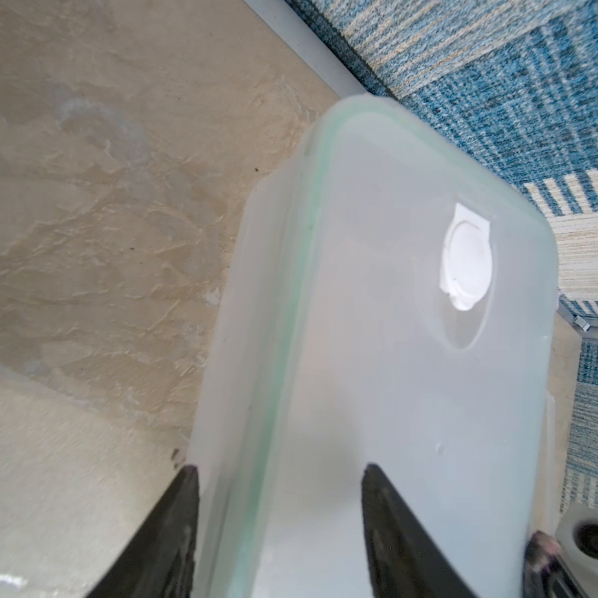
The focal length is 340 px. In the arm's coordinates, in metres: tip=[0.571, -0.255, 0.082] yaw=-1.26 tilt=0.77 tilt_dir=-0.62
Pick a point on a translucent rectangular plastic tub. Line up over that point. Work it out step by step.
Translucent rectangular plastic tub: at (378, 358)
Spot straight below the gripper: (271, 471)
Offset right in the image ≈ 0.040 m
Offset up in the image ≈ 0.028 m
Image right, in the arm's axes = (cos(yaw), sin(yaw)) = (cos(-1.26), sin(-1.26)) = (0.306, -0.952)
Image up, in the arm's axes = (-sin(yaw), cos(yaw)) = (0.952, 0.306)
Move = offset right × image right + offset up × image up = 0.040 × (0.306, -0.952) + 0.028 × (0.952, 0.306) = (0.039, -0.030) m
Goal = tip + move = (0.571, -0.255) + (0.039, -0.030) = (0.610, -0.285) m
Distance to move = √(0.039² + (-0.030)²) = 0.049 m
Lined up to begin with (within 0.02 m)? 0.049 ≥ 0.02, so no
